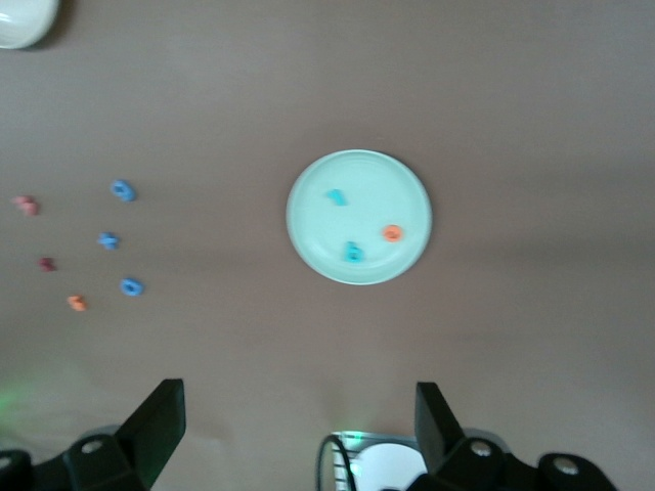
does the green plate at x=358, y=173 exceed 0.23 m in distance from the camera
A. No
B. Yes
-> B. Yes
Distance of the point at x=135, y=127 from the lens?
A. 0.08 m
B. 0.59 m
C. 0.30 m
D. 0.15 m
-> B. 0.59 m
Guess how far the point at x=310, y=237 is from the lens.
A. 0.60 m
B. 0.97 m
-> A. 0.60 m
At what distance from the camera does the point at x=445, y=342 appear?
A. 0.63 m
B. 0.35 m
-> A. 0.63 m
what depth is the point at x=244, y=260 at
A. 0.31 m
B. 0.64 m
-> B. 0.64 m
